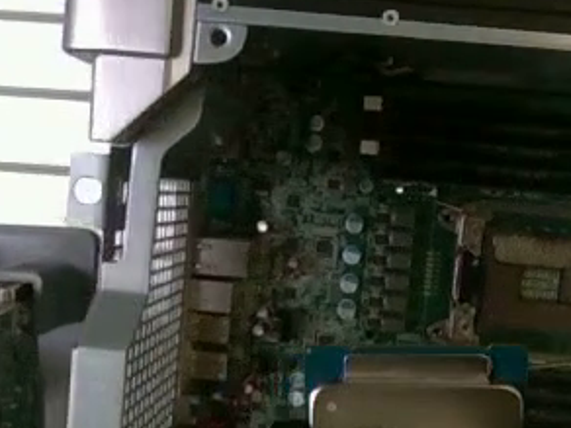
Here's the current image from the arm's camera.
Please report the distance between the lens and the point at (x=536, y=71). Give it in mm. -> 298 mm.
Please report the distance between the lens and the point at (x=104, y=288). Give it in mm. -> 250 mm.
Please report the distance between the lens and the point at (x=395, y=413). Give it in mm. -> 133 mm.
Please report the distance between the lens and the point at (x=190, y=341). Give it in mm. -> 365 mm.
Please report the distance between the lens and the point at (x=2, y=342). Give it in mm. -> 340 mm.
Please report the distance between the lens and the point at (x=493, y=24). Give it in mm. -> 219 mm.
